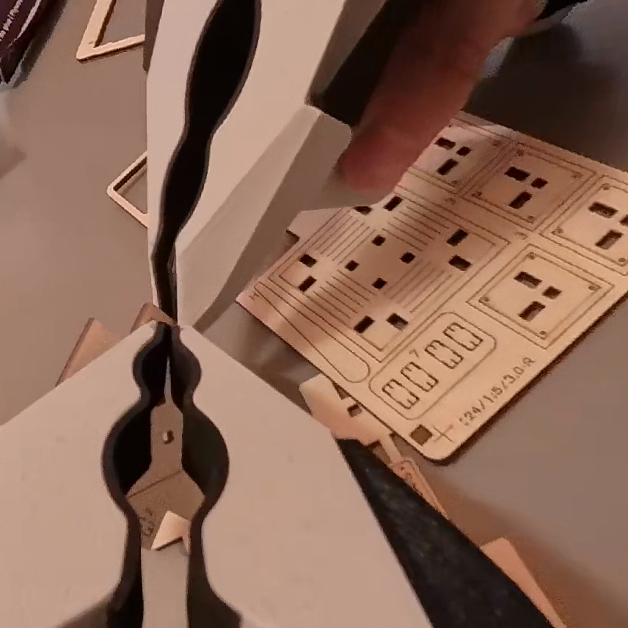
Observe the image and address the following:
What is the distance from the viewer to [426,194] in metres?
0.199

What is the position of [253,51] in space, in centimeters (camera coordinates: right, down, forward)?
(-1.5, -5.4, 13.3)

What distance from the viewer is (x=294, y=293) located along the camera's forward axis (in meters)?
0.193

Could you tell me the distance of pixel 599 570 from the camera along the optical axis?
0.140 meters

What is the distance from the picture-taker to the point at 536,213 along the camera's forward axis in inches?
7.35

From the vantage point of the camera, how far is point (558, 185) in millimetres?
190

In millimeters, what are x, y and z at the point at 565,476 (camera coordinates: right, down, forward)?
(55, 39, 152)

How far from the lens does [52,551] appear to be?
6.8 cm

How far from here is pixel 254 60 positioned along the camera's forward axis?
13.2 cm

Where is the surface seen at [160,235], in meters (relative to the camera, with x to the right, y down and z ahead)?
(-0.040, -0.019, 0.146)

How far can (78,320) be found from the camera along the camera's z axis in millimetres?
214

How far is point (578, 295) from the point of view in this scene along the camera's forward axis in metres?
0.172
